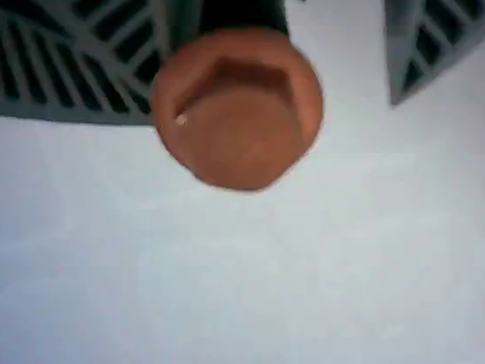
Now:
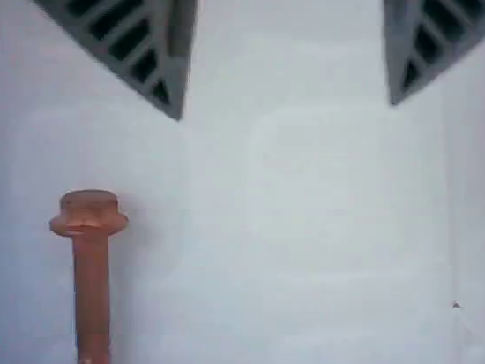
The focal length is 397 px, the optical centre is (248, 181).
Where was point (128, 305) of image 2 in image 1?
out of view
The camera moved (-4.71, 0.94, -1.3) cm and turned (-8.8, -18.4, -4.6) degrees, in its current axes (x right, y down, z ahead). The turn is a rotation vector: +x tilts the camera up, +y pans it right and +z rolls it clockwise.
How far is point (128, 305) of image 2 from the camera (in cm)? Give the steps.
Match in image 1: out of view, so can't triangulate
Depth ≈ 24.2 cm
